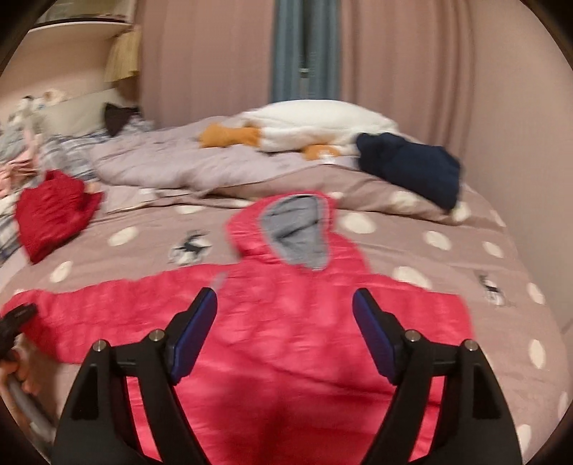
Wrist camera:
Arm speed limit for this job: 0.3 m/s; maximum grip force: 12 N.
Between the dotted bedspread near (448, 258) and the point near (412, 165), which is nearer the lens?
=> The dotted bedspread.
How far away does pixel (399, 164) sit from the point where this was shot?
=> About 46.5 cm.
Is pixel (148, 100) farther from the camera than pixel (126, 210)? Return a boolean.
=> True
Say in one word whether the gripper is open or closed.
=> Open
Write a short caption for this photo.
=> A red garment lies spread out on a patterned bed in front of a black gripper.
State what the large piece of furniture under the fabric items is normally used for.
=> It is normally used for sleeping or resting on.
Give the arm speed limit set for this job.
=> 0.3 m/s
